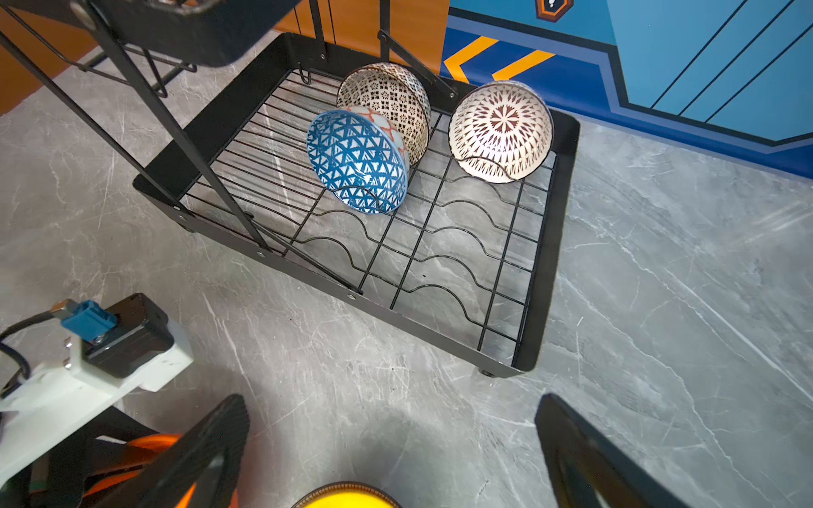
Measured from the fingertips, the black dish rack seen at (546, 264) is 242 millimetres away.
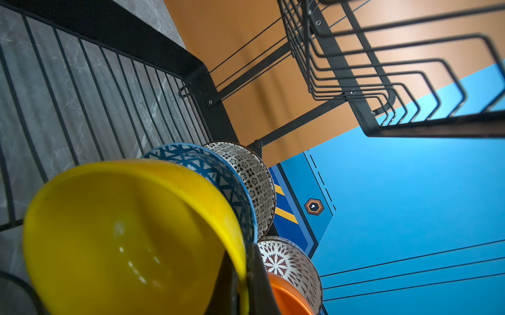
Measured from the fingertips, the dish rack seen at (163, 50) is 269 millimetres away.
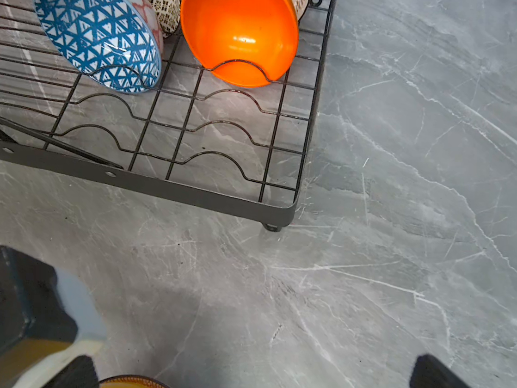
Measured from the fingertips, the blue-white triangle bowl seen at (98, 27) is 348 millimetres away.
